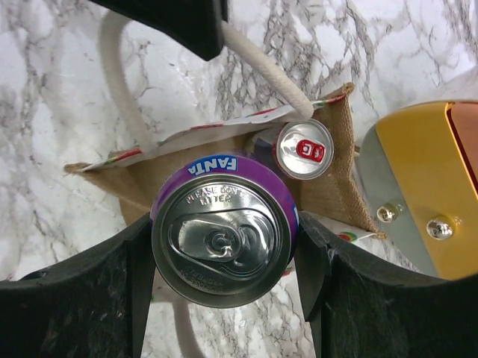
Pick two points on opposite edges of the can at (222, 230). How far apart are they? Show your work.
True size ≈ 6.1 cm
Edges: (208, 306), (236, 155)
Size in pixels = √((236 - 208)² + (306 - 155)²) = 154 px
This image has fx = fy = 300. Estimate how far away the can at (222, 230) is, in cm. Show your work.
Depth = focal length × true size / size in pixels = 300 × 6.1 / 154 = 11.9 cm
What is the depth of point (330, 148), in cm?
24.7
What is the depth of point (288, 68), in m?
0.38
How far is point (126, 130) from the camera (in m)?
0.34
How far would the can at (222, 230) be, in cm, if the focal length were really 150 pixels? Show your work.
Depth = focal length × true size / size in pixels = 150 × 6.1 / 154 = 5.9 cm
